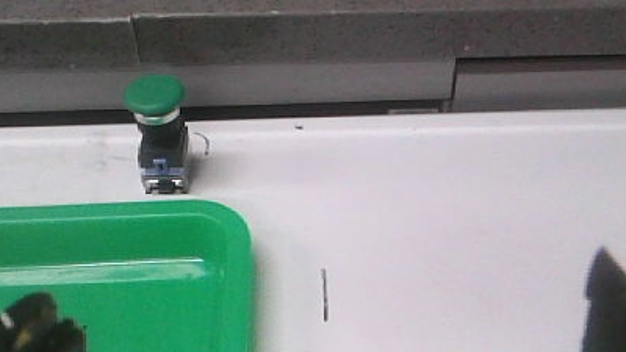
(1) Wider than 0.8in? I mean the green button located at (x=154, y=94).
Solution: yes
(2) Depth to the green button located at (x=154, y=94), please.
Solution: Approximately 483mm.
